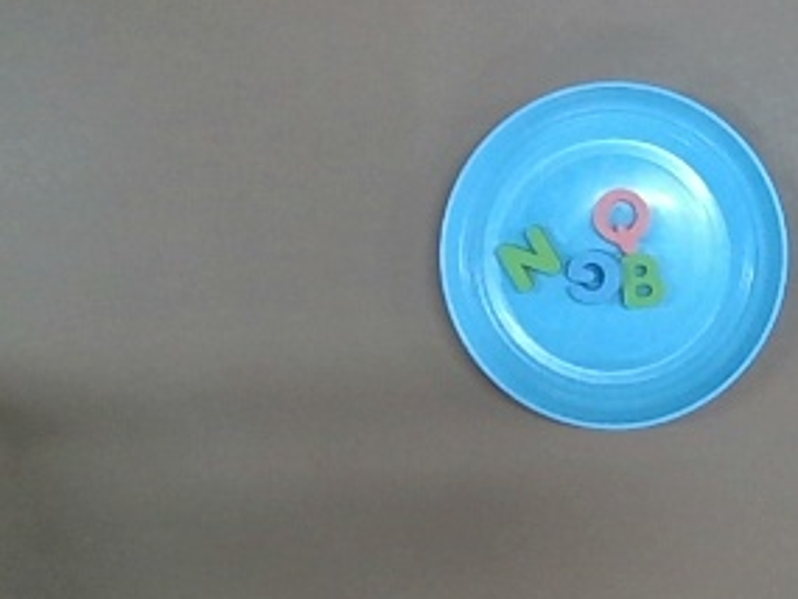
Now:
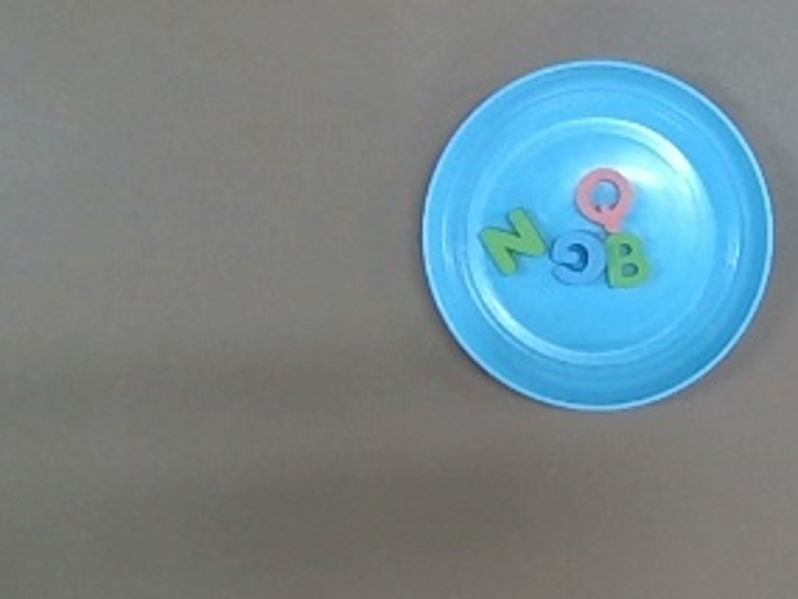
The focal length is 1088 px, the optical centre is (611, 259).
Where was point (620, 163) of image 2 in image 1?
[637, 184]
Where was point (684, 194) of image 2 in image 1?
[700, 217]
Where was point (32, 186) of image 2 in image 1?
[53, 188]
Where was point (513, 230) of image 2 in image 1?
[530, 248]
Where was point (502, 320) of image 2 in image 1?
[516, 337]
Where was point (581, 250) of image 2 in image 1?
[596, 269]
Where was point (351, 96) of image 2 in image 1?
[373, 110]
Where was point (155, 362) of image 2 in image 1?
[169, 367]
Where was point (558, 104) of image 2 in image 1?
[579, 124]
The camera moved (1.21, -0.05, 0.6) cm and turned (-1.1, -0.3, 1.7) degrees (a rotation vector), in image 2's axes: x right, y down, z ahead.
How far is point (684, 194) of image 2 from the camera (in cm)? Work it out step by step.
Same point in image 1: (700, 217)
Lens distortion: small
Corrected for the turn = (700, 217) rotated by (1.1, 0.3, -1.7) degrees = (704, 193)
Shift in x = 704 - 684 = 20 px
Pixels from centre = 704 - 611 = 93 px
Depth = (focal length × move right - pixels from centre × move ahead) / shift = (1088 × 1.21 - 93 × 0.6) / 20 = (1316.48 - 55.8) / 20 = 1260.68 / 20 = 63.0 cm
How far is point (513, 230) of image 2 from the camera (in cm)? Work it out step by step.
Same point in image 1: (530, 248)
Lens distortion: small
Corrected for the turn = (530, 248) rotated by (1.1, 0.3, -1.7) degrees = (535, 229)
Shift in x = 535 - 513 = 22 px
Pixels from centre = 535 - 611 = -76 px
Depth = (focal length × move right - pixels from centre × move ahead) / shift = (1088 × 1.21 - (-76) × 0.6) / 22 = (1316.48 - (-45.6)) / 22 = 1362.08 / 22 = 61.9 cm
